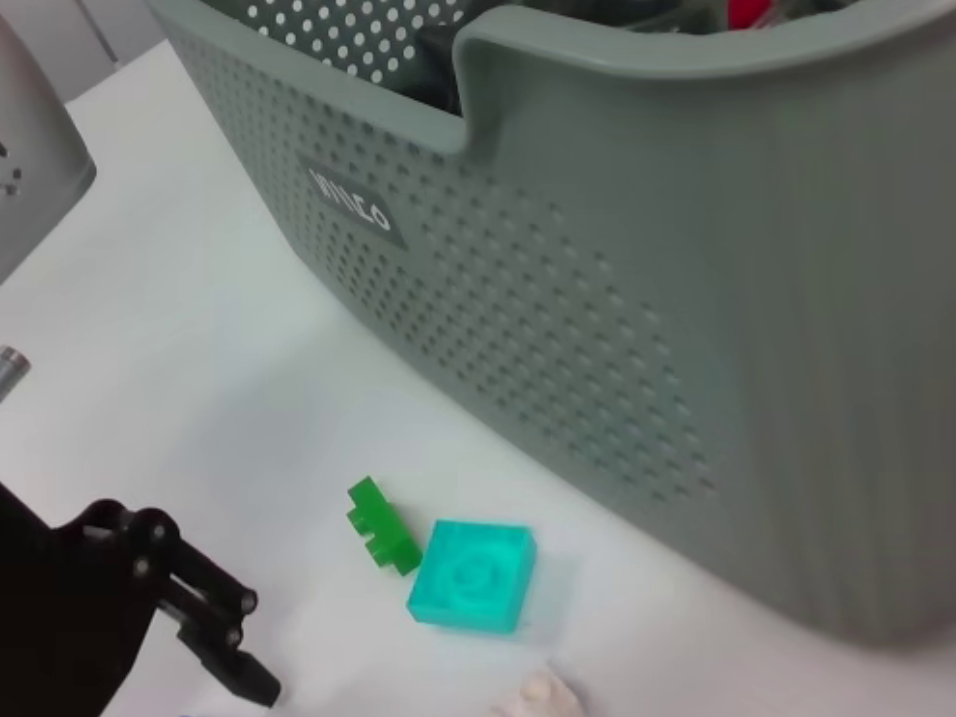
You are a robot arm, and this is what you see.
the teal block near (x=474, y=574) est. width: 1.3 inches
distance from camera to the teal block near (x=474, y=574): 14.0 inches
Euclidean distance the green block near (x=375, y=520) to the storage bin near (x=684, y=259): 7.3 inches
